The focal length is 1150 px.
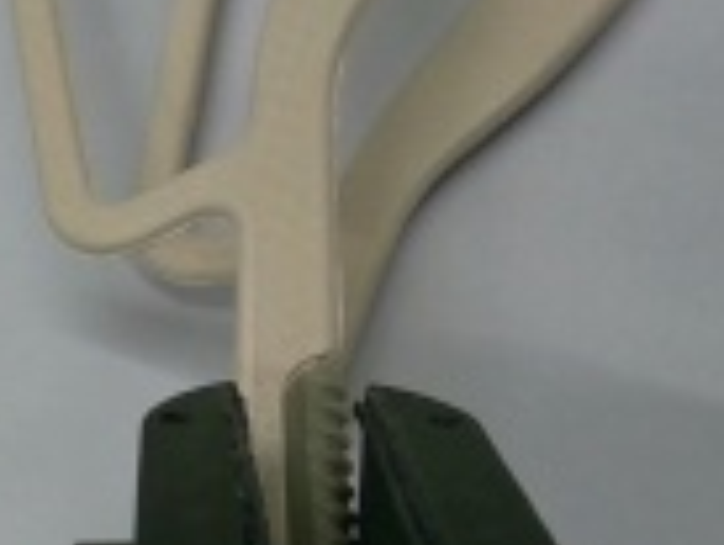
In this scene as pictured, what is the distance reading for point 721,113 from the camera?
0.14 m

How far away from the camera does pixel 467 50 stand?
13.8cm

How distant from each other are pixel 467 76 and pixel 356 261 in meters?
0.03

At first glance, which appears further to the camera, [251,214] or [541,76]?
[541,76]

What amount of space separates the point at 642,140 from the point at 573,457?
40mm

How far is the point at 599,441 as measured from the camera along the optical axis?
0.410 ft

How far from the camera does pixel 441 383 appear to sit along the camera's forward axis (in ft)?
0.42

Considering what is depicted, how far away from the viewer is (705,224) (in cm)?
13.5

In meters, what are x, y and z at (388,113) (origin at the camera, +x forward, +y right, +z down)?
(0.136, 0.003, -0.018)

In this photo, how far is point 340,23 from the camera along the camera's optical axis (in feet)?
0.41

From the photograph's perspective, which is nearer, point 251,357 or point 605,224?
point 251,357

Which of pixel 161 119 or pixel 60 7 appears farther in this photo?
pixel 60 7

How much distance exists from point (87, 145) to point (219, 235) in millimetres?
41

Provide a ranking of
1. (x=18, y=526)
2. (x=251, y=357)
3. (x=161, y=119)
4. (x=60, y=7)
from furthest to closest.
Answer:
(x=60, y=7), (x=161, y=119), (x=18, y=526), (x=251, y=357)

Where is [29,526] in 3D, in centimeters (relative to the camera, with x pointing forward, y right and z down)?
(12.9, -3.9, 3.0)

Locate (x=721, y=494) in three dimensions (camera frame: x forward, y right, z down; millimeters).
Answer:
(120, 36, 23)

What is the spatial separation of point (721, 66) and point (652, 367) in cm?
3.9

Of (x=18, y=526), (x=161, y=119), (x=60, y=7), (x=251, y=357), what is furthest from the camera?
(x=60, y=7)

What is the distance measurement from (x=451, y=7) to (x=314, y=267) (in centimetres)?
5.2

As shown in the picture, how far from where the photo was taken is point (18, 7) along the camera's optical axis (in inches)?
6.72

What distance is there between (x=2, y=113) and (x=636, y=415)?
101 millimetres

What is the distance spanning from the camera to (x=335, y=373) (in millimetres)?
107

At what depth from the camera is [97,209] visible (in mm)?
136
